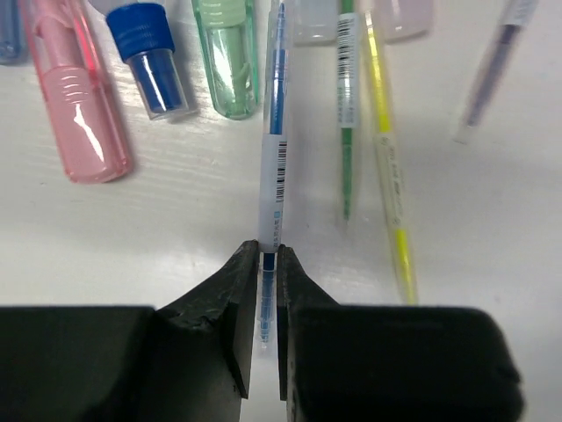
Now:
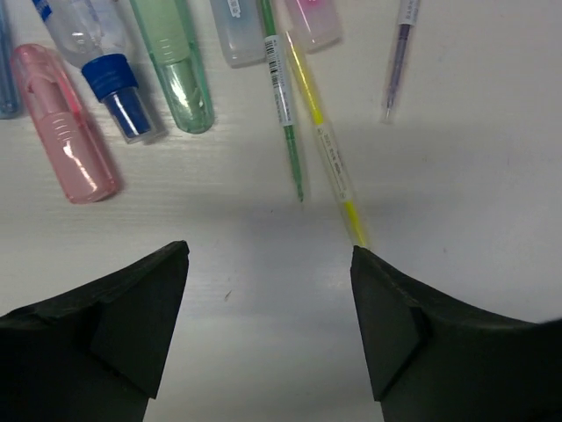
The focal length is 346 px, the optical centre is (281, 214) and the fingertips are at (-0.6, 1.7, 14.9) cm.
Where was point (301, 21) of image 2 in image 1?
[387, 1]
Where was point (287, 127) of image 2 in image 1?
[345, 129]
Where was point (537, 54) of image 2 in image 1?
out of view
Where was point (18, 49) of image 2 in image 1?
out of view
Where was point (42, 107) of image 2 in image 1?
[51, 57]
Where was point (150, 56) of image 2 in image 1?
[195, 14]
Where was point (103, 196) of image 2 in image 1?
[110, 178]
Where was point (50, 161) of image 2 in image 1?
[52, 125]
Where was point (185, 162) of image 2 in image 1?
[216, 151]
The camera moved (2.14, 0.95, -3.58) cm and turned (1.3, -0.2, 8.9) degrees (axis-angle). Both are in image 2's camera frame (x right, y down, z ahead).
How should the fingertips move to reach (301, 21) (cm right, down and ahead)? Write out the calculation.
In image 1: (387, 1)
Lens distortion: small
Corrected for the turn = (387, 1) rotated by (-1.3, 0.2, -8.9) degrees = (354, -2)
Disparity in x = 354 − 301 = 53 px
Pixels from centre = 354 − 281 = 73 px
Depth = (focal length × move right − pixels from centre × move ahead) ÷ disparity = (346 × 2.14 − 73 × (-3.58)) ÷ 53 = (740.44 − (-261.34)) ÷ 53 = 1001.78 ÷ 53 = 18.9 cm
Right of the camera = (x − centre x) × depth ÷ focal length = (301 − 281) × 18.9 ÷ 346 = 1.1 cm
Down from the camera = (y − centre y) × depth ÷ focal length = (21 − 214) × 18.9 ÷ 346 = -10.5 cm
Offset = (right, down, depth) − fingertips = (1.1, -10.5, 18.9) − (-0.6, 1.7, 14.9) = (1.7, -12.2, 4.0) cm
Between the fingers? no
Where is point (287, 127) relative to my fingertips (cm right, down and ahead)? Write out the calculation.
In image 1: (345, 129)
Lens distortion: small
Corrected for the turn = (345, 129) rotated by (-1.3, 0.2, -8.9) degrees = (333, 128)
Disparity in x = 333 − 287 = 46 px
Pixels from centre = 333 − 281 = 52 px
Depth = (focal length × move right − pixels from centre × move ahead) ÷ disparity = (346 × 2.14 − 52 × (-3.58)) ÷ 46 = (740.44 − (-186.16)) ÷ 46 = 926.6 ÷ 46 = 20.1 cm
Right of the camera = (x − centre x) × depth ÷ focal length = (287 − 281) × 20.1 ÷ 346 = 0.3 cm
Down from the camera = (y − centre y) × depth ÷ focal length = (127 − 214) × 20.1 ÷ 346 = -5.1 cm
Offset = (right, down, depth) − fingertips = (0.3, -5.1, 20.1) − (-0.6, 1.7, 14.9) = (0.9, -6.8, 5.2) cm
Between the fingers? no
